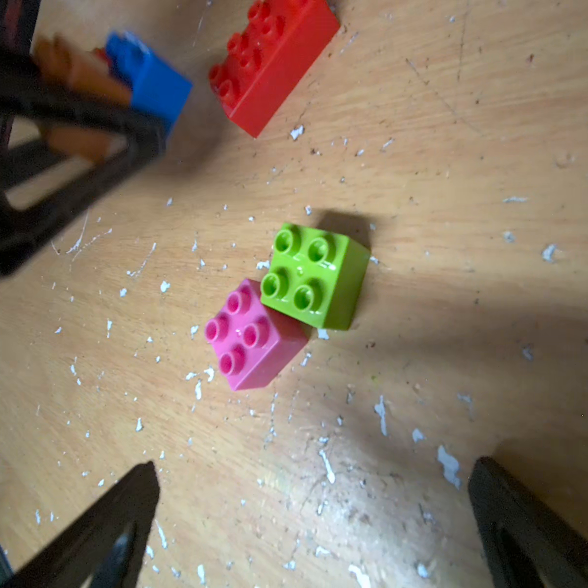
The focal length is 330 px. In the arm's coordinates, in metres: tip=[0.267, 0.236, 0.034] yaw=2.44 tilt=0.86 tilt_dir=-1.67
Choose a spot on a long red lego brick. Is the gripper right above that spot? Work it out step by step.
Long red lego brick: pixel (288, 33)
Going straight down, the gripper lands at: (352, 456)
Error right in the picture ≈ -0.016 m
Error up in the picture ≈ 0.165 m
Picture right, in the arm's axes = (cos(yaw), sin(yaw)) = (cos(2.44), sin(2.44)) = (-0.764, 0.645)
Picture up, in the arm's axes = (-sin(yaw), cos(yaw)) = (-0.645, -0.764)
Move = error right × picture right + error up × picture up = -0.016 × (-0.764, 0.645) + 0.165 × (-0.645, -0.764) = (-0.094, -0.136) m
Goal = tip + move = (0.267, 0.236) + (-0.094, -0.136) = (0.173, 0.100) m
Length of the move = √((-0.094)² + (-0.136)²) = 0.165 m
Lined up (within 0.02 m)? 0.165 ≥ 0.02, so no
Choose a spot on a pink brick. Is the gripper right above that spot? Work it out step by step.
Pink brick: pixel (256, 337)
Going straight down, the gripper lands at: (352, 456)
Error right in the picture ≈ -0.030 m
Error up in the picture ≈ 0.040 m
Picture right, in the arm's axes = (cos(yaw), sin(yaw)) = (cos(2.44), sin(2.44)) = (-0.764, 0.645)
Picture up, in the arm's axes = (-sin(yaw), cos(yaw)) = (-0.645, -0.764)
Move = error right × picture right + error up × picture up = -0.030 × (-0.764, 0.645) + 0.040 × (-0.645, -0.764) = (-0.003, -0.050) m
Goal = tip + move = (0.267, 0.236) + (-0.003, -0.050) = (0.264, 0.186) m
Length of the move = √((-0.003)² + (-0.050)²) = 0.050 m
Lined up (within 0.02 m)? 0.050 ≥ 0.02, so no
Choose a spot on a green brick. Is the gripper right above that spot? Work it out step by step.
Green brick: pixel (311, 284)
Going straight down, the gripper lands at: (352, 456)
Error right in the picture ≈ -0.004 m
Error up in the picture ≈ 0.056 m
Picture right, in the arm's axes = (cos(yaw), sin(yaw)) = (cos(2.44), sin(2.44)) = (-0.764, 0.645)
Picture up, in the arm's axes = (-sin(yaw), cos(yaw)) = (-0.645, -0.764)
Move = error right × picture right + error up × picture up = -0.004 × (-0.764, 0.645) + 0.056 × (-0.645, -0.764) = (-0.033, -0.045) m
Goal = tip + move = (0.267, 0.236) + (-0.033, -0.045) = (0.234, 0.191) m
Length of the move = √((-0.033)² + (-0.045)²) = 0.056 m
Lined up (within 0.02 m)? 0.056 ≥ 0.02, so no
